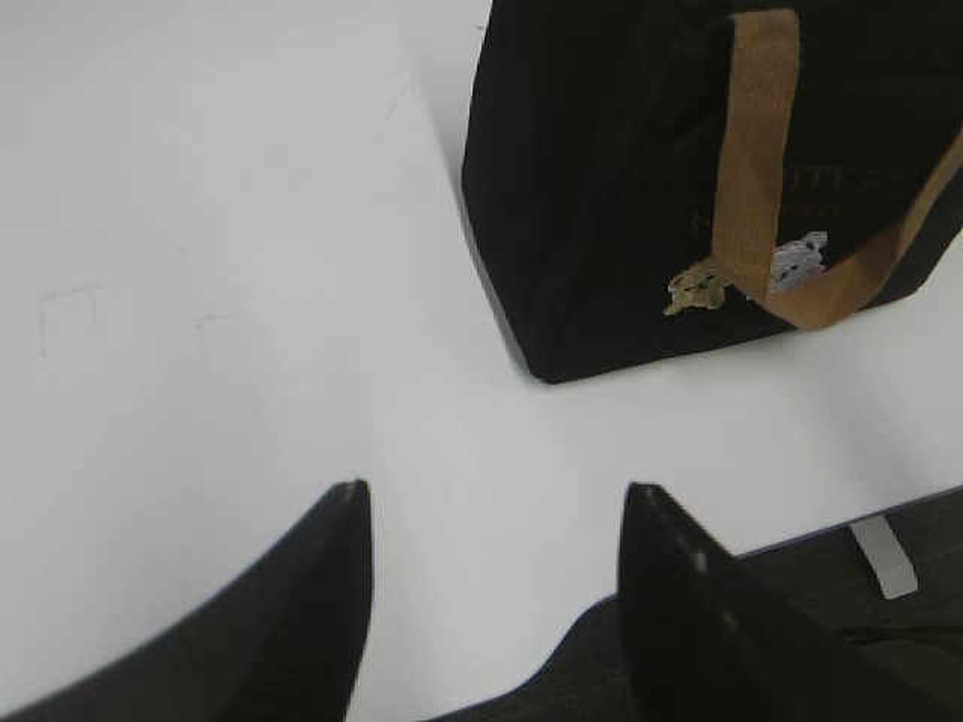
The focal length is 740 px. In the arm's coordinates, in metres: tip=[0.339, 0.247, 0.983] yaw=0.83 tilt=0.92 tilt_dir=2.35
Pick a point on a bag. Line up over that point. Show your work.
Bag: at (697, 173)
Going straight down, the gripper lands at: (454, 701)
Error right in the image ≈ 0.082 m
Error up in the image ≈ 0.166 m
Image right, in the arm's axes = (cos(yaw), sin(yaw)) = (cos(0.83), sin(0.83)) = (0.675, 0.738)
Image up, in the arm's axes = (-sin(yaw), cos(yaw)) = (-0.738, 0.675)
Move = error right × image right + error up × image up = 0.082 × (0.675, 0.738) + 0.166 × (-0.738, 0.675) = (-0.067, 0.173) m
Target = tip + move = (0.339, 0.247) + (-0.067, 0.173) = (0.272, 0.420) m
Distance to move = √((-0.067)² + 0.173²) = 0.186 m
Lined up to begin with (within 0.02 m)? 0.186 ≥ 0.02, so no
